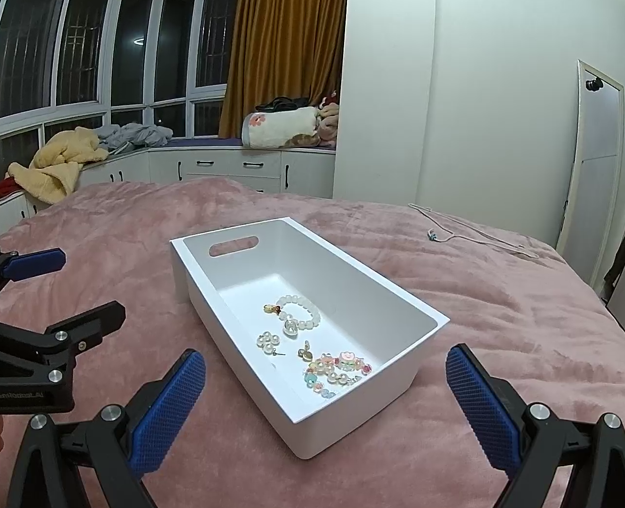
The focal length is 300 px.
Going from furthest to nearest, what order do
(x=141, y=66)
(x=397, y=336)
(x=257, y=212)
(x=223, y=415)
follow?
(x=141, y=66) → (x=257, y=212) → (x=397, y=336) → (x=223, y=415)

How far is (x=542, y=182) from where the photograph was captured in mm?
1117

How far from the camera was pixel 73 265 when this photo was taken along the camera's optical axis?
0.386 m

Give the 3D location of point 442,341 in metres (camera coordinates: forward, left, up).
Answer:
(0.346, -0.166, -0.113)

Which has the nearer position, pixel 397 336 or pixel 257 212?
pixel 397 336

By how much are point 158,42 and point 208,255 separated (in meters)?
3.017

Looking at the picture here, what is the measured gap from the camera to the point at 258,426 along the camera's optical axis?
24.7 cm

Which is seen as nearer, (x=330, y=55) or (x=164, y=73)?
(x=330, y=55)

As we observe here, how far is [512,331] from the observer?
1.146 feet

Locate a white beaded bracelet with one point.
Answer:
(303, 311)

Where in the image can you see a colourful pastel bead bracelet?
[339, 370]

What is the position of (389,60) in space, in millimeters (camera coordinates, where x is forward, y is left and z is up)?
(1043, -314, 823)

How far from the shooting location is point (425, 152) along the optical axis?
3.939 feet

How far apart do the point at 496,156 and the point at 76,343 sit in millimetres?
1490

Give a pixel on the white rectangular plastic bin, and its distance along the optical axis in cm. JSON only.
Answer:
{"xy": [239, 275], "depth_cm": 44.9}

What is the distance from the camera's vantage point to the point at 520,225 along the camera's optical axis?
1232 millimetres

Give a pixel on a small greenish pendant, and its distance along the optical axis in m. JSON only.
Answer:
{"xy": [434, 235], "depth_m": 0.613}

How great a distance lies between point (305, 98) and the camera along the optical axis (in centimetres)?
190.5

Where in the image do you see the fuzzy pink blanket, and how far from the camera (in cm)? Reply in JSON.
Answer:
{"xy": [497, 328], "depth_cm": 35.7}

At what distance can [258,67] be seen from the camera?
1.864 meters

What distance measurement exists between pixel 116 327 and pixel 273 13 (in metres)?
2.395

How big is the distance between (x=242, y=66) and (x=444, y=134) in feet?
5.320
